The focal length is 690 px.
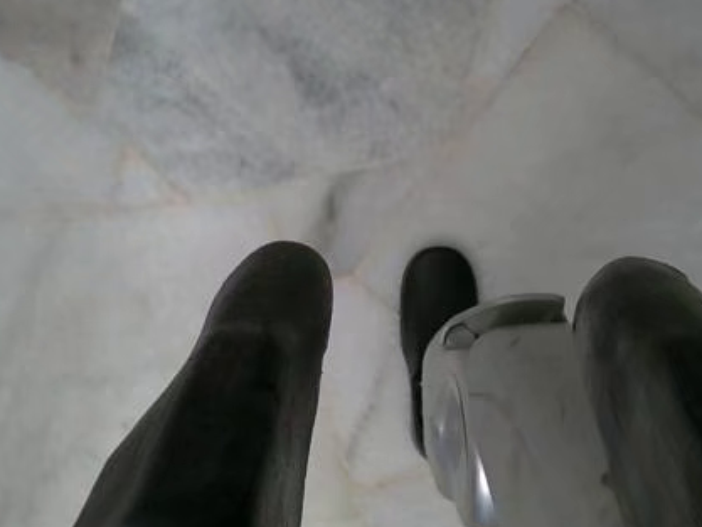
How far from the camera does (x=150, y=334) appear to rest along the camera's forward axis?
2.180ft

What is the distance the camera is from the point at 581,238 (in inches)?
24.20

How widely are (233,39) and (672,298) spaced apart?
1.965ft

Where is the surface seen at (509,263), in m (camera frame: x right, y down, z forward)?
(0.146, 0.000, 0.622)

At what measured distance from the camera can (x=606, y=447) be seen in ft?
0.292

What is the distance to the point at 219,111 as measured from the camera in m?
0.634

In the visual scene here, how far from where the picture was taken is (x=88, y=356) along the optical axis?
2.203ft

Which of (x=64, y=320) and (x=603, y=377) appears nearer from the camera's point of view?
(x=603, y=377)

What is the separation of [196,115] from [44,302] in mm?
231

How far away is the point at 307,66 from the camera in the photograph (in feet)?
2.044

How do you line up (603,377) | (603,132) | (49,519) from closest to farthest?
(603,377), (603,132), (49,519)

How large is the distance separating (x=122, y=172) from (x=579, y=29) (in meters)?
0.440

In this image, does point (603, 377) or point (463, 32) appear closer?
point (603, 377)

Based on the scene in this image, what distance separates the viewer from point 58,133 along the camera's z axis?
2.140 feet

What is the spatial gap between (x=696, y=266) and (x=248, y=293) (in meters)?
0.621

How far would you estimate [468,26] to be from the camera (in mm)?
608

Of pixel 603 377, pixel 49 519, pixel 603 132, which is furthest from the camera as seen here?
pixel 49 519

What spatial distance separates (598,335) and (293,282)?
4.3 centimetres

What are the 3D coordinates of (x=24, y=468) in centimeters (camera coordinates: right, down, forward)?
(-31.8, 20.1, 68.8)

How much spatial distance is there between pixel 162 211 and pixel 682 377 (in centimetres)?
61.8

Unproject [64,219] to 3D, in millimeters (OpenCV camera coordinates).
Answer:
(-267, -41, 660)

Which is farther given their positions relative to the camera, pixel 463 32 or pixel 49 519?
pixel 49 519

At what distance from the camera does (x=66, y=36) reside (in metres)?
0.642
